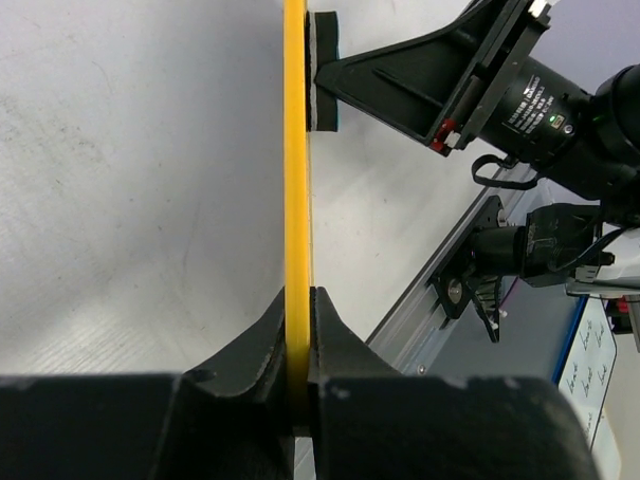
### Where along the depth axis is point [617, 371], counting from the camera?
96 cm

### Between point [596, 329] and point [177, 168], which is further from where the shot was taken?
point [596, 329]

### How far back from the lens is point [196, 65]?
29 cm

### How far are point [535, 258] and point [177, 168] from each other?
37 cm

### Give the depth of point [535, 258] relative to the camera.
44 cm

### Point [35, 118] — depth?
23 cm

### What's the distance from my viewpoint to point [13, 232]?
22 cm

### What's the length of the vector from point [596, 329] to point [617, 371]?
23 cm

